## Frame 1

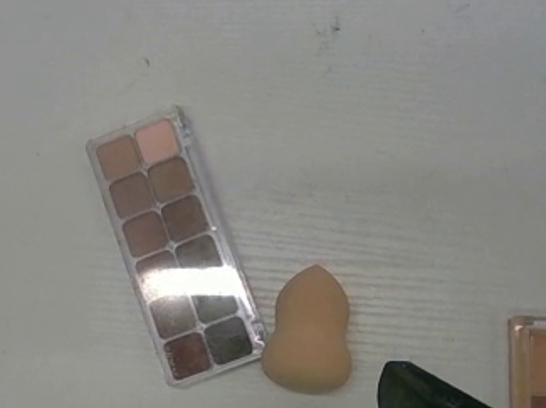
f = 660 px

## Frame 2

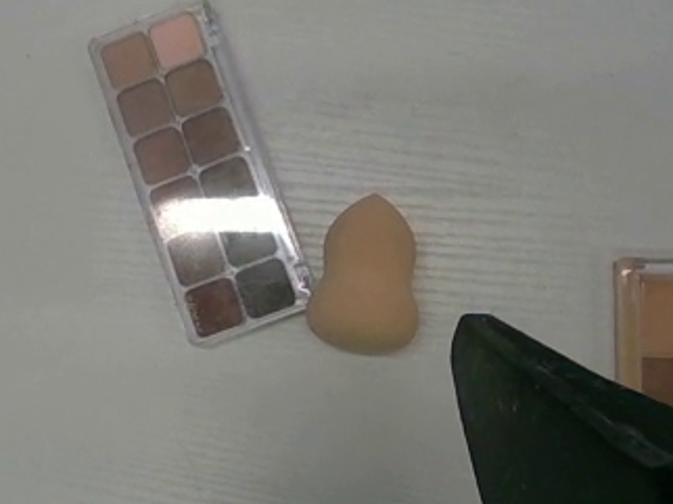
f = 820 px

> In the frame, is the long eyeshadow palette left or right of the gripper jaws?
left
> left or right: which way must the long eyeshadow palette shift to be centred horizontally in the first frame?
right
